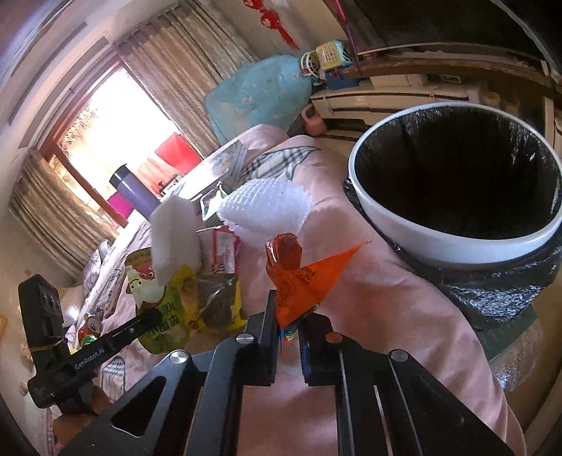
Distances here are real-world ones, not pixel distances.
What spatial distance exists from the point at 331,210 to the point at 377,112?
1.07 metres

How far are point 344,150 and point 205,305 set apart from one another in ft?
3.91

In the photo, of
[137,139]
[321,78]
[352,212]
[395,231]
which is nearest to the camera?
[395,231]

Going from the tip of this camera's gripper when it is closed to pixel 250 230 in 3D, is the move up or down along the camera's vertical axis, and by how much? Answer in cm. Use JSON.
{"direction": "up", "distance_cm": 4.5}

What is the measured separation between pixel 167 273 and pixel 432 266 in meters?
0.20

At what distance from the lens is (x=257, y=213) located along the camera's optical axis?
0.17 metres

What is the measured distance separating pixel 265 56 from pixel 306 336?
238.1cm

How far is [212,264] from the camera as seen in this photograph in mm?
181

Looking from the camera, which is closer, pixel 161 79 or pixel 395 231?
pixel 395 231

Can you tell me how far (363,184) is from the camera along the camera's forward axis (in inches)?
6.41

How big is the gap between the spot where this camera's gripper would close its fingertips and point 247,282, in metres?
0.06

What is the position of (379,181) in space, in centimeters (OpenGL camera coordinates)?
(9.0, 5.7, -18.8)

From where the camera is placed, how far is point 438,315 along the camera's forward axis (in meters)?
0.09

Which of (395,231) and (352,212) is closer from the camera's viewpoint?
(395,231)

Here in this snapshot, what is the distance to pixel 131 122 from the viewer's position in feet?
6.73

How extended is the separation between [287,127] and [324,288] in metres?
1.51

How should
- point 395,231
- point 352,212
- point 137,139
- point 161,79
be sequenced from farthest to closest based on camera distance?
point 137,139 → point 161,79 → point 352,212 → point 395,231

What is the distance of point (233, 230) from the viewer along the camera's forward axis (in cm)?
19.0

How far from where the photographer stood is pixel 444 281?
91 mm

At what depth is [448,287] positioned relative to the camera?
3.52 inches

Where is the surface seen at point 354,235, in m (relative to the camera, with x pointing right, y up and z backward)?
(0.048, 0.004, -0.147)

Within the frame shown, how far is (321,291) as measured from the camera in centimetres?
10.0

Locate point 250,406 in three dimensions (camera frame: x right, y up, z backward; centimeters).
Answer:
(-2.4, -11.3, -11.6)

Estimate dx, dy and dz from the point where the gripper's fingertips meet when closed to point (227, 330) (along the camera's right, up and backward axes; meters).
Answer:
(-0.046, -0.033, -0.027)

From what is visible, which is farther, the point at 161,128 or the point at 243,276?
the point at 161,128

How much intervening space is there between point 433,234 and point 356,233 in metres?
0.06

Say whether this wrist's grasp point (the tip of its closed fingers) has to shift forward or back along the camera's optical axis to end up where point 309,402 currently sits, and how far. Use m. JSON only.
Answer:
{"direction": "back", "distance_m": 0.028}
